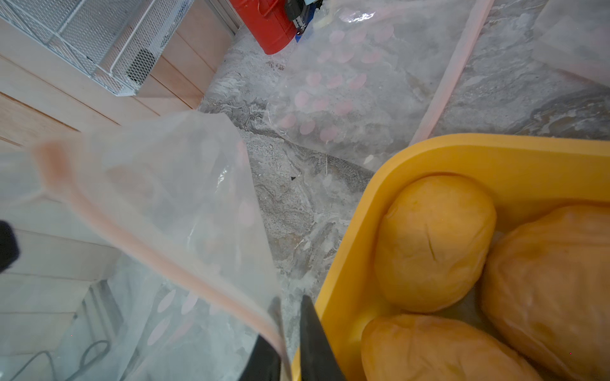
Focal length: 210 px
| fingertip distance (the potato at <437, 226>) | 9.3 cm |
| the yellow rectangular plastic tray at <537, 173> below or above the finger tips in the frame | above |
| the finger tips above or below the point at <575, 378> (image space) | above |
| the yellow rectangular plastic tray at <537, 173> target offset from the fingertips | right 13.4 cm, up 4.2 cm and forward 4.7 cm |
